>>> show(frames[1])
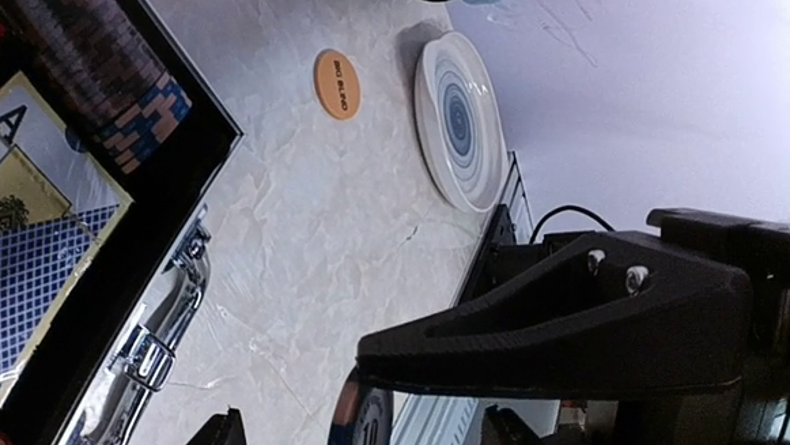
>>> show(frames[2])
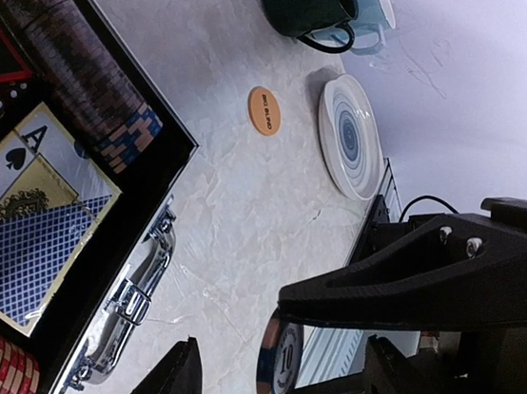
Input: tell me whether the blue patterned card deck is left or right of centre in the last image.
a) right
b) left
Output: b
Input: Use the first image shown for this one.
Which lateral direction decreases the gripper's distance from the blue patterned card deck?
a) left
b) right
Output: a
